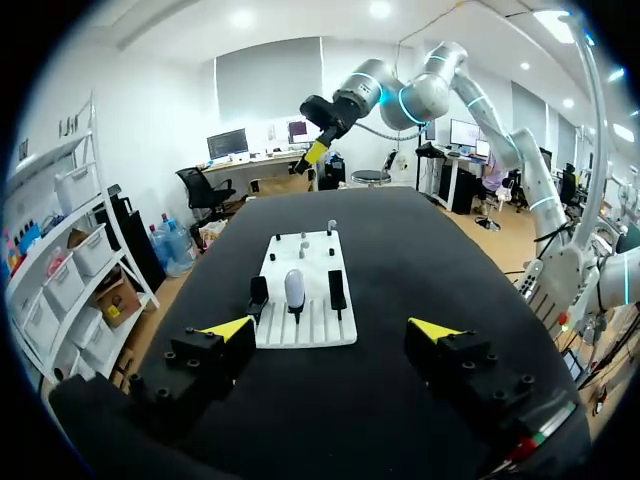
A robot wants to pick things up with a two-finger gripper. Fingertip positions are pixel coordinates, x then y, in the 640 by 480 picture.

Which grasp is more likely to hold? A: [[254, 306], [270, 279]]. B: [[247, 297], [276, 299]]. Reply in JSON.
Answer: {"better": "B", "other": "slips"}

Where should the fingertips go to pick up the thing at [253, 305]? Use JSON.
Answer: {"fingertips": [[247, 302], [275, 302]]}

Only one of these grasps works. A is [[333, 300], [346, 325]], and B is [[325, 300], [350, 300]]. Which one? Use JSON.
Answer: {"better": "B", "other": "finger_hits_object"}

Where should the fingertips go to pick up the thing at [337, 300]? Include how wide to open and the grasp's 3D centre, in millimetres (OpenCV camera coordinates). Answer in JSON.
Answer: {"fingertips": [[323, 300], [351, 297]], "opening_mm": 42, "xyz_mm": [11, 81, 302]}

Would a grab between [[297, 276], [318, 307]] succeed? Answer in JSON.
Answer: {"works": false, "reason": "slips"}

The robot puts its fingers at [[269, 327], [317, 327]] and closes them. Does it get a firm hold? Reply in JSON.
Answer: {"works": false, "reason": "misses"}

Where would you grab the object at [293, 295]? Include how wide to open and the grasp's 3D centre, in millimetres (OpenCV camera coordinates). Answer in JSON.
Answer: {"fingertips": [[279, 296], [311, 295]], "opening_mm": 45, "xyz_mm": [-47, 72, 284]}

